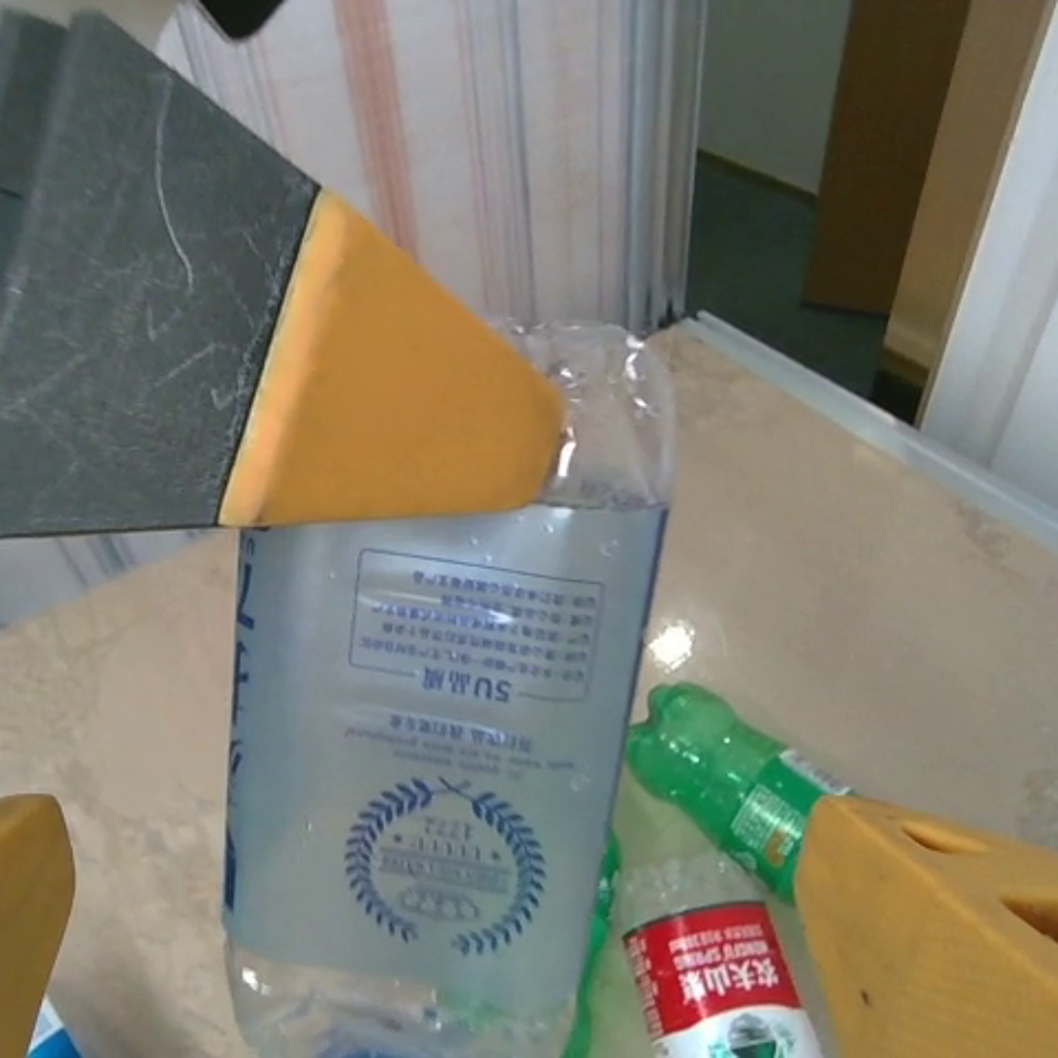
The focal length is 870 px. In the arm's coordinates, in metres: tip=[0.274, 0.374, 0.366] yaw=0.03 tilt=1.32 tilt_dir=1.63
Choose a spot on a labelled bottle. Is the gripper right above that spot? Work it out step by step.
Labelled bottle: at (699, 759)
Going straight down, the gripper lands at: (472, 1005)
Error right in the image ≈ 0.096 m
Error up in the image ≈ 0.191 m
Image right, in the arm's axes = (cos(yaw), sin(yaw)) = (cos(0.03), sin(0.03)) = (1.000, 0.030)
Image up, in the arm's axes = (-sin(yaw), cos(yaw)) = (-0.030, 1.000)
Move = error right * image right + error up * image up = 0.096 * (1.000, 0.030) + 0.191 * (-0.030, 1.000) = (0.090, 0.194) m
Goal = tip + move = (0.274, 0.374) + (0.090, 0.194) = (0.364, 0.568) m
Length of the move = sqrt(0.090^2 + 0.194^2) = 0.214 m
Lined up (within 0.02 m)? 0.214 >= 0.02, so no
